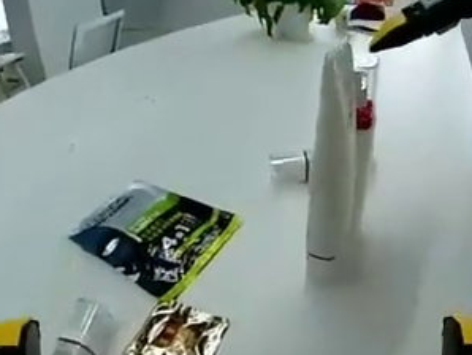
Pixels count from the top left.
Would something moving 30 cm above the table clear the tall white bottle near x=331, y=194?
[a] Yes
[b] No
[a] Yes
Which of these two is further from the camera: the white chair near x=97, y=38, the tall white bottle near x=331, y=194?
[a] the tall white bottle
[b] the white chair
[b] the white chair
